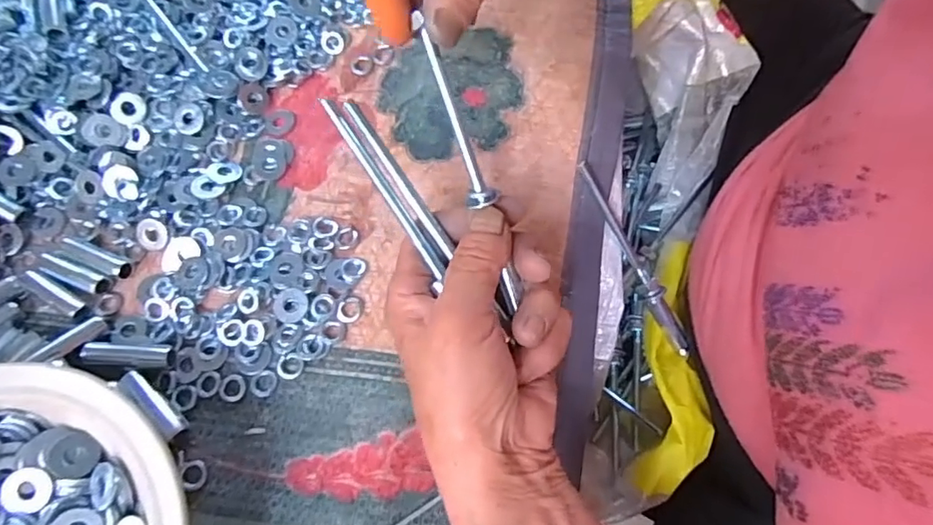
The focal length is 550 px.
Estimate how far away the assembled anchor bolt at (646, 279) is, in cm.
35.2
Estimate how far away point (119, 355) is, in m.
0.276
